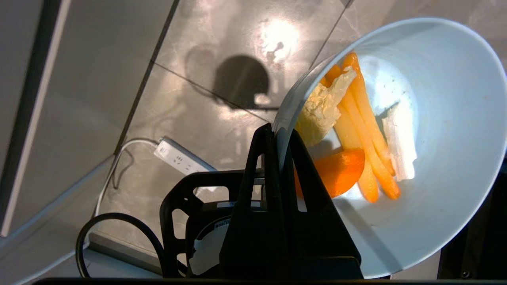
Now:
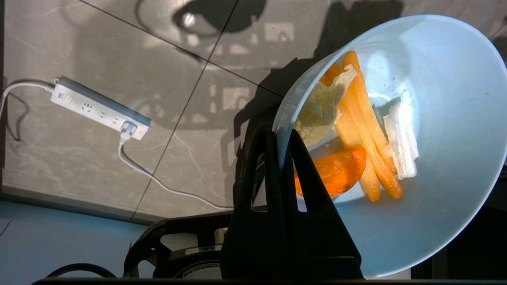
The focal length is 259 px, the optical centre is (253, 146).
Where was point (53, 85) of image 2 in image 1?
[157, 143]
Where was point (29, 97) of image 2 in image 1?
[136, 152]
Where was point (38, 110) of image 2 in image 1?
[139, 162]
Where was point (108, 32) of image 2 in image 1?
[206, 103]
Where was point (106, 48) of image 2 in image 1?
[202, 115]
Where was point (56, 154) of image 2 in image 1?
[139, 203]
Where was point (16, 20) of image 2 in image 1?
[148, 96]
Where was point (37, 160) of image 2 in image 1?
[123, 208]
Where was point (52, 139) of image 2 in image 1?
[141, 189]
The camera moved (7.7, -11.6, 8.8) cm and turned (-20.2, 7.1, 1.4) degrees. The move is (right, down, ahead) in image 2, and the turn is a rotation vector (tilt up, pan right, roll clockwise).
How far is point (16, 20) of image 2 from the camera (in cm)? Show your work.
Same point in image 1: (148, 96)
Lens distortion: small
With the camera's turn undone = (148, 96) rotated by (20.2, -7.1, -1.4) degrees = (86, -14)
Shift in x = 86 − 16 = 70 px
Pixels from centre = 86 − 253 = -167 px
Depth = (focal length × move right − pixels from centre × move ahead) ÷ shift = (259 × 7.7 − (-167) × 8.8) ÷ 70 = (1994.3 − (-1469.6)) ÷ 70 = 3463.9 ÷ 70 = 49.5 cm
